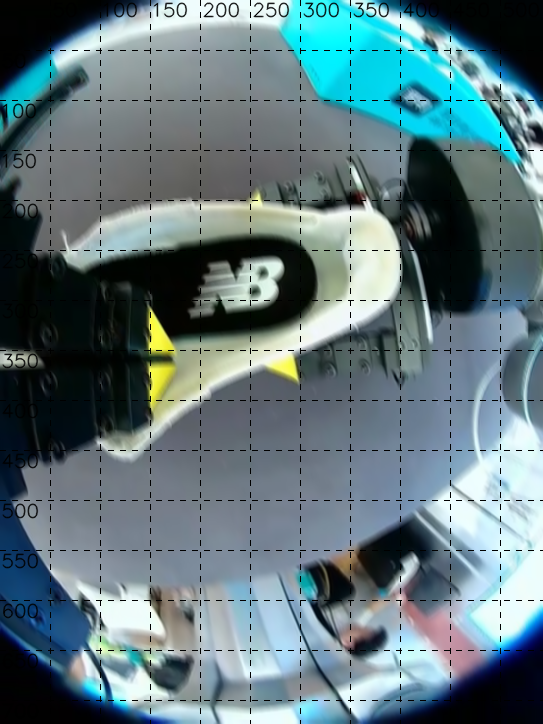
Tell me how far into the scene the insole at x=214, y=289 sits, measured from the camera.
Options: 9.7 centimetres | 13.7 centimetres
13.7 centimetres
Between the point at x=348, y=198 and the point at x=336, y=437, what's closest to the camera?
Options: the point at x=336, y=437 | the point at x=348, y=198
the point at x=348, y=198
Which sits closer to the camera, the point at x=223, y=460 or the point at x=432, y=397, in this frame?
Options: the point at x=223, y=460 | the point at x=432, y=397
the point at x=223, y=460
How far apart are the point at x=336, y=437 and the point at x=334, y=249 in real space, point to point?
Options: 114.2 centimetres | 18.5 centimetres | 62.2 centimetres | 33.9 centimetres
18.5 centimetres
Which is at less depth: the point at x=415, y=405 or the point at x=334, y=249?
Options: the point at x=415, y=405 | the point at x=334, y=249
the point at x=334, y=249
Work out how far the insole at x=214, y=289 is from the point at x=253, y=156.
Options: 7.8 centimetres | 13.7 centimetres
13.7 centimetres
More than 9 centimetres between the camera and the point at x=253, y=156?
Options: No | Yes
Yes
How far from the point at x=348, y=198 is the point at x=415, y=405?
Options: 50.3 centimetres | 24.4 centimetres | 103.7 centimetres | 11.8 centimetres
24.4 centimetres
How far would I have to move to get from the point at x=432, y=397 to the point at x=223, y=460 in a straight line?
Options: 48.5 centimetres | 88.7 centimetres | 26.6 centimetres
26.6 centimetres
